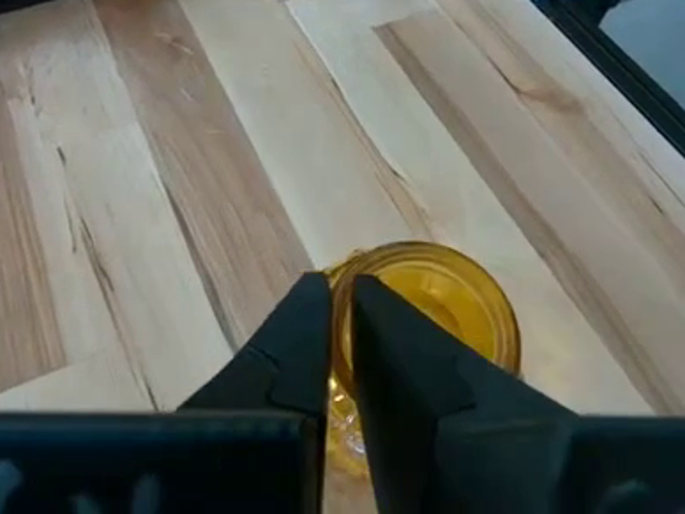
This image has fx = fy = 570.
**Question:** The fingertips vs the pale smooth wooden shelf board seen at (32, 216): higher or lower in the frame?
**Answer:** lower

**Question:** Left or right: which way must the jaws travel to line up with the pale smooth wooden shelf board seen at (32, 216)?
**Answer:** left

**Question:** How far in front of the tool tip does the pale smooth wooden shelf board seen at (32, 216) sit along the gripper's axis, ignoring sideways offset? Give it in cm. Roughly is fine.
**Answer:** around 13 cm

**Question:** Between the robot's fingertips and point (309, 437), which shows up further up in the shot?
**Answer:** the robot's fingertips

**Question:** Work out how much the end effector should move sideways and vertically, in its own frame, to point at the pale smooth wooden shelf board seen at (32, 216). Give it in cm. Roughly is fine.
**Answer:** left 12 cm, down 3 cm

